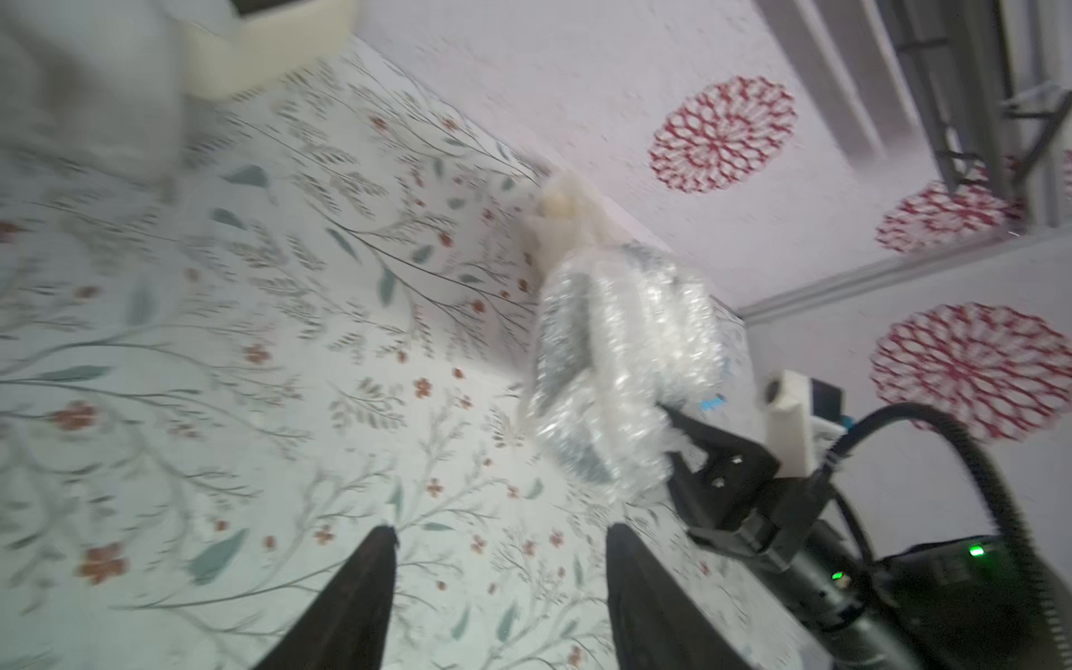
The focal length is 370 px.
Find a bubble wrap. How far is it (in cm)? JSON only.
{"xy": [627, 352], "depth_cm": 22.0}
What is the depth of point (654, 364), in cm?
23.1
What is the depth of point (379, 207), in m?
0.340
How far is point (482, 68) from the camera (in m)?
0.424
